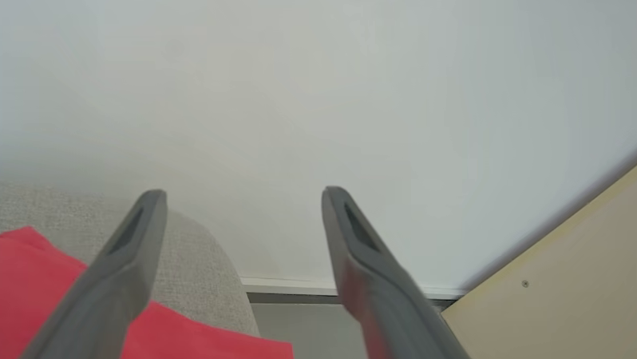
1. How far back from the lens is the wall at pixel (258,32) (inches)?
13.1
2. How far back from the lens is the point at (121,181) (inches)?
14.7
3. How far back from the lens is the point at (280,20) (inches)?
13.1
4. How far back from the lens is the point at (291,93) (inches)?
15.0
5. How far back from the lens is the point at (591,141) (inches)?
25.5
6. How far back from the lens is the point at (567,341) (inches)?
28.5
